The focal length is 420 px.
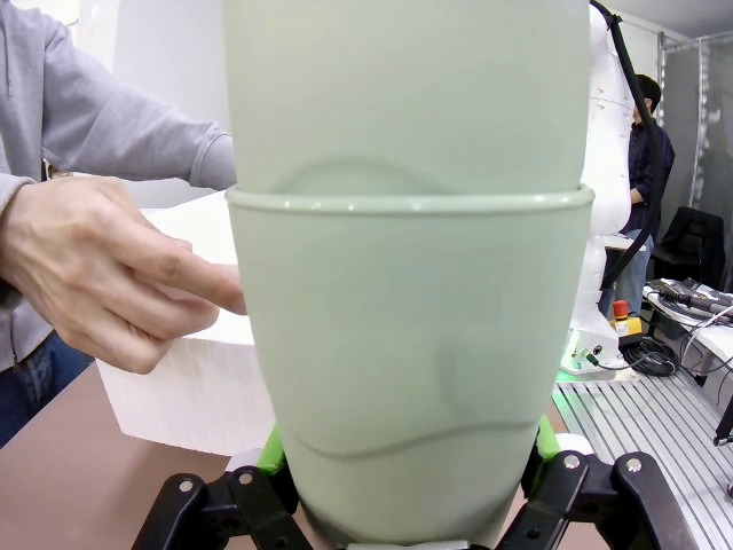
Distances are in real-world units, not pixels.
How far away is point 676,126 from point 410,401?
4.189 metres

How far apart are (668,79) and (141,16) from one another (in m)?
4.237

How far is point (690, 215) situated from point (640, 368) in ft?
7.803

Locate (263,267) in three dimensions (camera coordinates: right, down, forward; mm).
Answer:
(-18, -3, 70)

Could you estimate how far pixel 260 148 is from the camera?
0.063 meters

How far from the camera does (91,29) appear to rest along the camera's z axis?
4.581 feet

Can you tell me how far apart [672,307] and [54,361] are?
130.8 centimetres

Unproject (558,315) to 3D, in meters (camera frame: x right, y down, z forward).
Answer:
(0.036, 0.006, 0.073)

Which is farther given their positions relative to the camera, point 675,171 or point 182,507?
point 675,171

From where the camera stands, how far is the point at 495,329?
0.067 meters

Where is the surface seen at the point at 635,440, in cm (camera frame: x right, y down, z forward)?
(45.2, 26.7, 56.6)

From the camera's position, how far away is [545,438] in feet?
0.343

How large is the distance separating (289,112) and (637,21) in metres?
4.456

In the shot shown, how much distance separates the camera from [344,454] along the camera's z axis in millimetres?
79

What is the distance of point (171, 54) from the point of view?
76.36 inches

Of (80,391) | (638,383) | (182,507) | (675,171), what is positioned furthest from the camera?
(675,171)

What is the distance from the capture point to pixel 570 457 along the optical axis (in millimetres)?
91

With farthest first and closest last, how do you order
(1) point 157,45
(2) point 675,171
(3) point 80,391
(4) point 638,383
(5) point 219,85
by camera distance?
(2) point 675,171, (5) point 219,85, (1) point 157,45, (4) point 638,383, (3) point 80,391

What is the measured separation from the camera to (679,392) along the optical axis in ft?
2.254

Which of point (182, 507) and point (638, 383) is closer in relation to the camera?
point (182, 507)

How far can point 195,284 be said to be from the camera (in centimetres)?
17.4

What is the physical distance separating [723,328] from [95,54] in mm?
2546

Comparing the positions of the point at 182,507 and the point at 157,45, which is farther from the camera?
the point at 157,45
